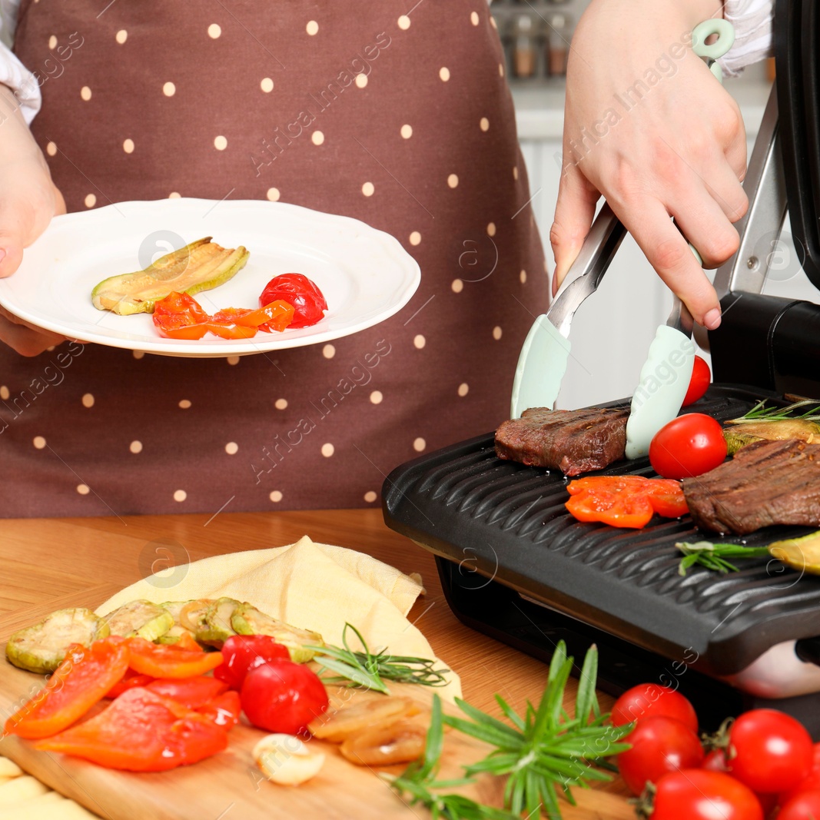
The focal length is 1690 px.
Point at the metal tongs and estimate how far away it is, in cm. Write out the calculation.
Position in the image: (584, 282)
Endpoints: (629, 455), (709, 20)
Apparent size = √((709 - 629)² + (455 - 20)²) = 442 px
Real size ≈ 25.1 cm
Depth = focal length · real size / apparent size = 1690 · 25.1 / 442 = 96.0 cm
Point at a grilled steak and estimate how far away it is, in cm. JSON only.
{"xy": [779, 487], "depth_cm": 81.7}
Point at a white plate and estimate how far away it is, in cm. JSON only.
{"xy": [170, 225], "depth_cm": 112.1}
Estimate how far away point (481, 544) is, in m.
0.843
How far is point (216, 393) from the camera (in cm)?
119.1
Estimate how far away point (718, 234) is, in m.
0.957
